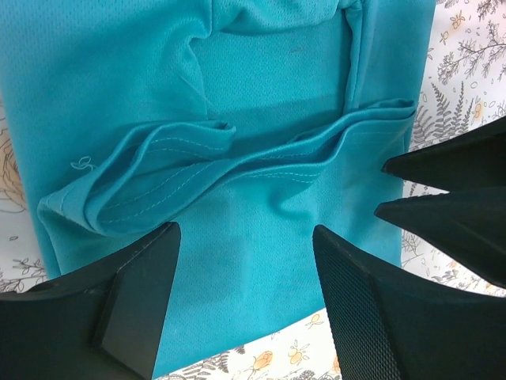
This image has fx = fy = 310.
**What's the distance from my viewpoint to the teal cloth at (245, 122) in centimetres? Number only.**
17.6

